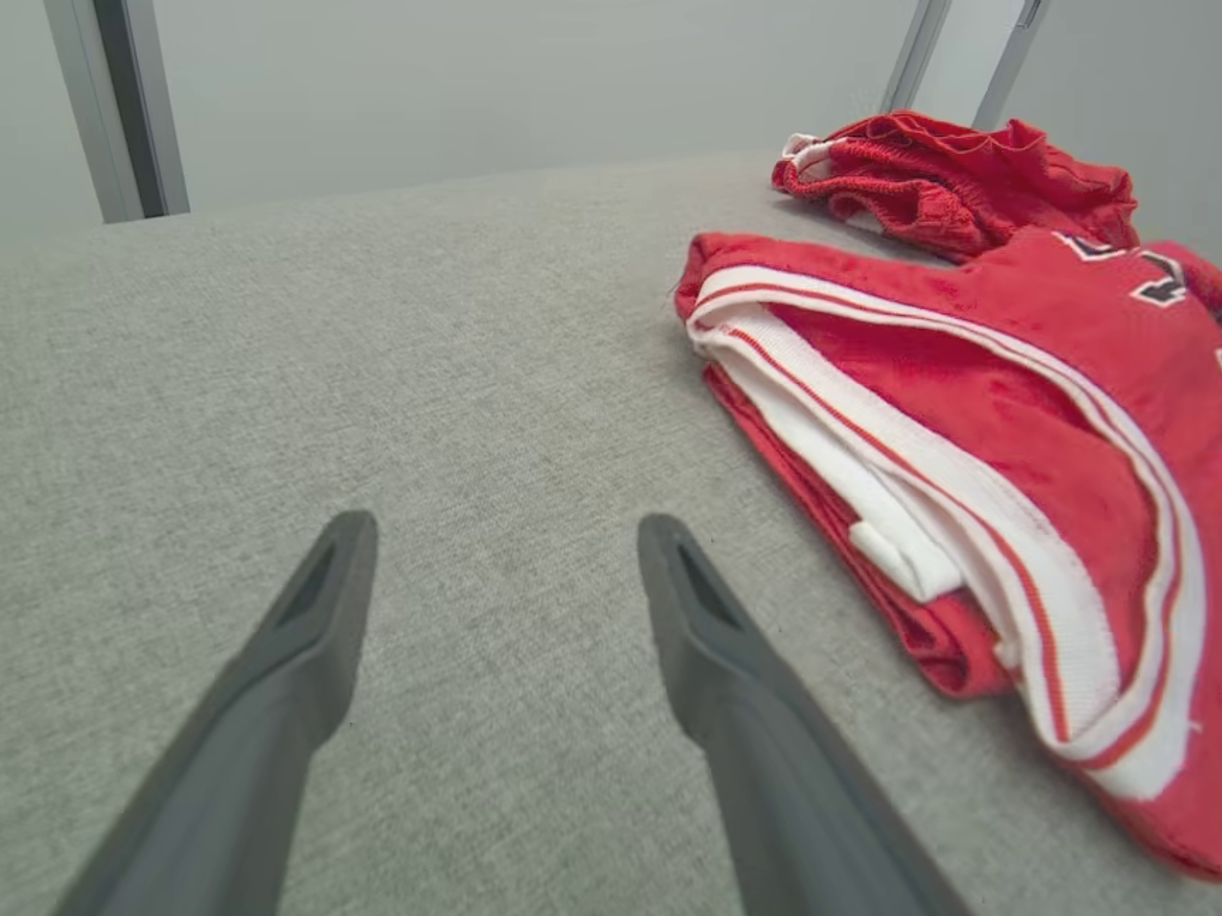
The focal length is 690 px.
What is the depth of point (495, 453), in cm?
18.9
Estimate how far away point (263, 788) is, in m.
0.066
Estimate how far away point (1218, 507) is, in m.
0.168
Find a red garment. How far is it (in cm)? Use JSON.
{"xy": [960, 185], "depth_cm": 32.5}
